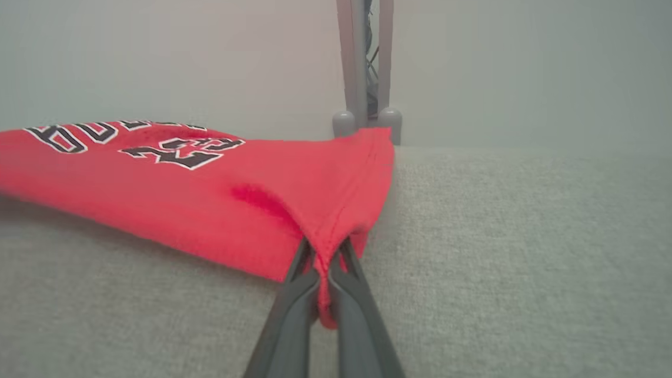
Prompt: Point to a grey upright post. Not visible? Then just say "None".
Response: (362, 52)

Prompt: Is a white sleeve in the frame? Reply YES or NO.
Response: NO

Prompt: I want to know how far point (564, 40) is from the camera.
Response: 36.5 cm

